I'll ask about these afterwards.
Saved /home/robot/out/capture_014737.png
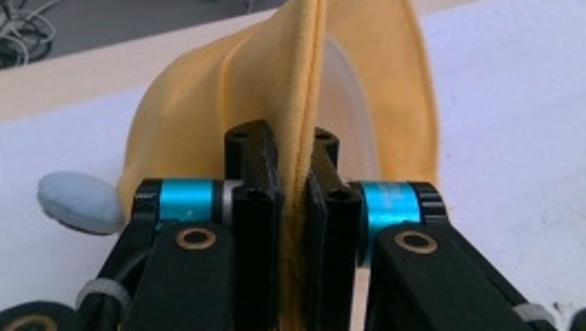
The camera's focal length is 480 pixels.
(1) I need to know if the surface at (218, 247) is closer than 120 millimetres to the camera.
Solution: Yes
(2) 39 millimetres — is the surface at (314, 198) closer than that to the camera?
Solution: No
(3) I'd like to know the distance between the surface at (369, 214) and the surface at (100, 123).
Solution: approx 268 millimetres
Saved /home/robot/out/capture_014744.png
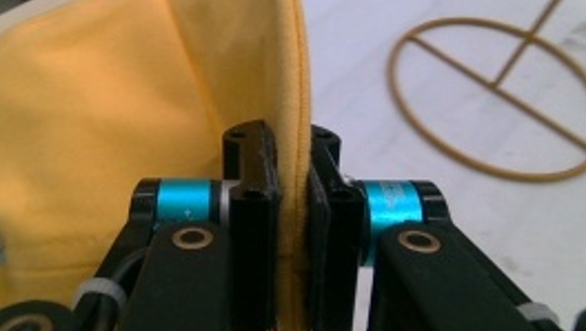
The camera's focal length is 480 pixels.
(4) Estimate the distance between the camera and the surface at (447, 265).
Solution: Depth: 69 millimetres.
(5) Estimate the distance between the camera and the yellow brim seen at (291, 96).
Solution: I'd estimate 100 millimetres.
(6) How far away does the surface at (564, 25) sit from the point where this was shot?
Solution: Somewhere near 437 millimetres.
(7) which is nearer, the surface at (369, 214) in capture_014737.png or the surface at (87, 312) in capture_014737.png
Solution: I'd say the surface at (87, 312) in capture_014737.png.
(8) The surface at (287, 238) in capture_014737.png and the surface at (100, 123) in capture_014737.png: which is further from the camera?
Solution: My answer is the surface at (100, 123) in capture_014737.png.
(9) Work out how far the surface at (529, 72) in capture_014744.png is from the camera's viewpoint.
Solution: About 396 millimetres from the camera.
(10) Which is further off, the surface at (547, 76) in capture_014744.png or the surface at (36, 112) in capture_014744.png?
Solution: It would be the surface at (547, 76) in capture_014744.png.
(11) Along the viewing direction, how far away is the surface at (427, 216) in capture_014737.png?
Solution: Estimated at 86 millimetres.
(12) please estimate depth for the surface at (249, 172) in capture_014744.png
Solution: Close to 89 millimetres.
